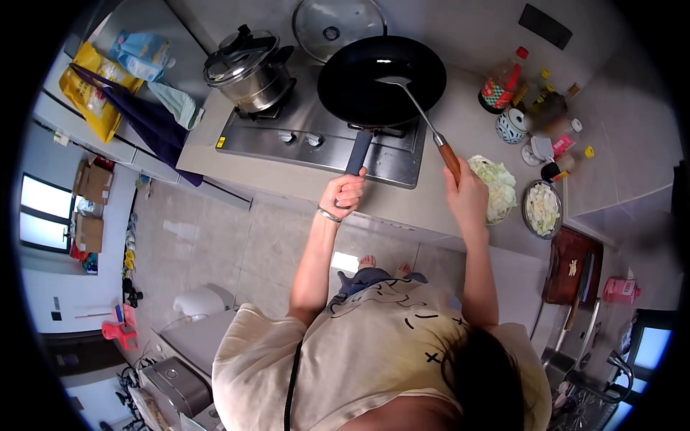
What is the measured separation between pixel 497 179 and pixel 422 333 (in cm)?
44.6

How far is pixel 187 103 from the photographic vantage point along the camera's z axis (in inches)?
25.61

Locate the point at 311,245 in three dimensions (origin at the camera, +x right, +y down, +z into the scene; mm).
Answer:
(-81, 55, 422)

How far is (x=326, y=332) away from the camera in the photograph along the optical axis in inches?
9.81

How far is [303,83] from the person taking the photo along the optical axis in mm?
736

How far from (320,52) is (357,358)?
0.936 meters

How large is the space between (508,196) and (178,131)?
126.2 centimetres

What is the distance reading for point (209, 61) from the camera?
0.438 metres

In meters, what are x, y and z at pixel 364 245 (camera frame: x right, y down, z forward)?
(0.073, 0.189, 1.470)

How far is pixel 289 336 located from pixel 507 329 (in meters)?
0.320

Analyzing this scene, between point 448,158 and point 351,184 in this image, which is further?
point 351,184

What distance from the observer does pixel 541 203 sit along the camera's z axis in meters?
0.475

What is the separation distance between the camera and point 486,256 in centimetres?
30.7

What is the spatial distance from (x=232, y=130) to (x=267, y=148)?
0.619 feet

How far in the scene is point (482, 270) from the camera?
31.1 centimetres

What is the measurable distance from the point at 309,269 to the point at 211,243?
5.322ft

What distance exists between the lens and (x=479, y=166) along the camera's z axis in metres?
0.504

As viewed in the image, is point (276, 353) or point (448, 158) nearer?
point (276, 353)

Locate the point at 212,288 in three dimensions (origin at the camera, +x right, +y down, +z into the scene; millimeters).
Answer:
(-1156, 587, 1467)

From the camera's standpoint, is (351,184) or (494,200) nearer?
(351,184)

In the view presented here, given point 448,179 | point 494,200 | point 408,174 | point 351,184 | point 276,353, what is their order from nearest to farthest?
point 276,353 < point 448,179 < point 351,184 < point 494,200 < point 408,174

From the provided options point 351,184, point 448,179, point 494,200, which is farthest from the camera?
point 494,200

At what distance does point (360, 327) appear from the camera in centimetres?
24.2
